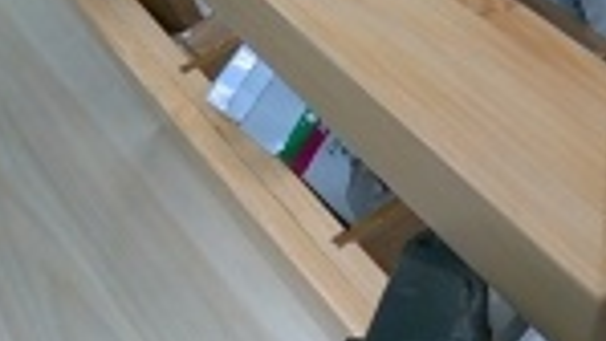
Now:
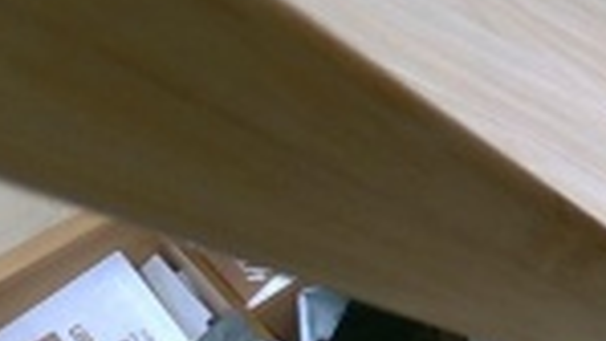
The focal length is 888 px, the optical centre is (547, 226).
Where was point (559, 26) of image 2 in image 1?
out of view
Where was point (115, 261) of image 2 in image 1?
out of view
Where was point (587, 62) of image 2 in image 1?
out of view
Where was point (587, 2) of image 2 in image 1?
out of view
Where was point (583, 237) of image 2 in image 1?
on the gripper
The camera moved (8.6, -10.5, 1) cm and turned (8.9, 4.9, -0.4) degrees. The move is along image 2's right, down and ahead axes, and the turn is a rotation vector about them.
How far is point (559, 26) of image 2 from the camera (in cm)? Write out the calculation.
Match in image 1: out of view, so can't triangulate
Depth ~ 47.7 cm
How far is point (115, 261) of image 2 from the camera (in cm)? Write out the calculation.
Match in image 1: out of view, so can't triangulate
Depth ~ 28.9 cm
